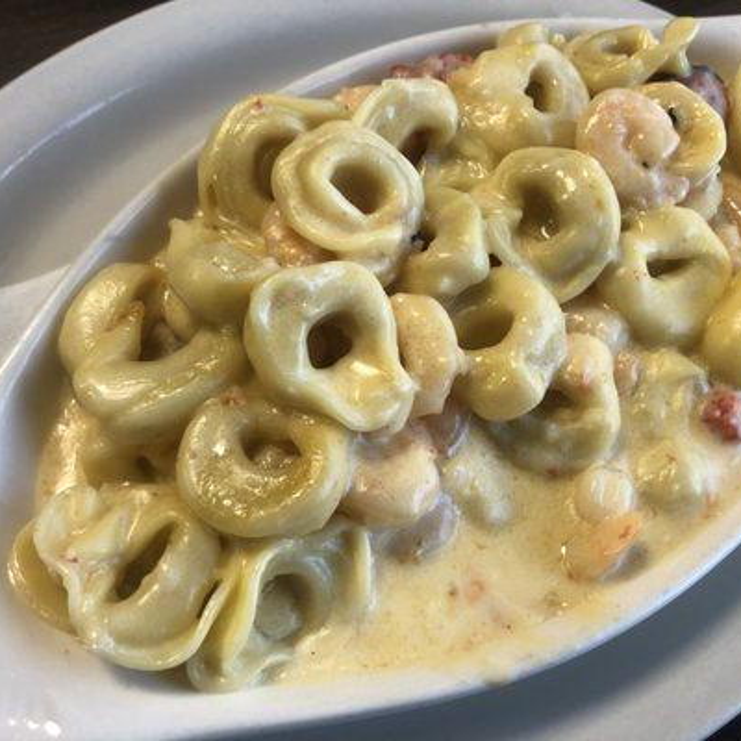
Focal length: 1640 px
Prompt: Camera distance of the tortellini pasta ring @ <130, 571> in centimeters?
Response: about 30 centimetres

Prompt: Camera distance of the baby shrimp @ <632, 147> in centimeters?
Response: about 34 centimetres

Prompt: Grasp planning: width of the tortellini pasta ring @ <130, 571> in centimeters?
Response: about 4 centimetres

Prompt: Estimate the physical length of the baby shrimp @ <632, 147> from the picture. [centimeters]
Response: about 3 centimetres

